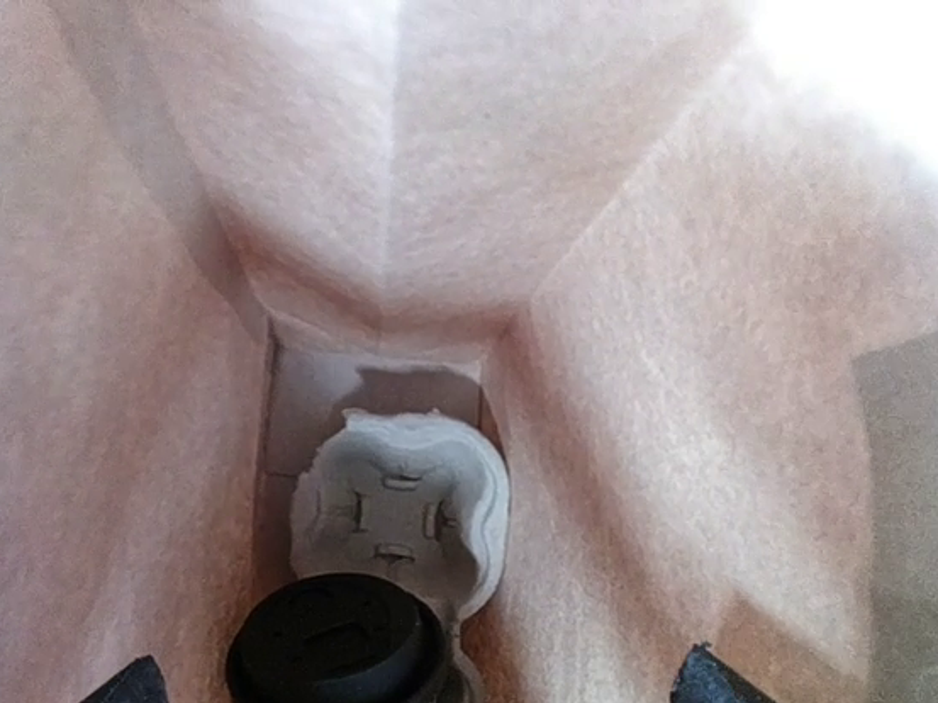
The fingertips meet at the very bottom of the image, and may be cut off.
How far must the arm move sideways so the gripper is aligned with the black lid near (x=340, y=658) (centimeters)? Left 2.7 cm
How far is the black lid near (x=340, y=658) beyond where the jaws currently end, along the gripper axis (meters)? 0.073 m
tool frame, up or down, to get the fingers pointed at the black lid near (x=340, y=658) Down
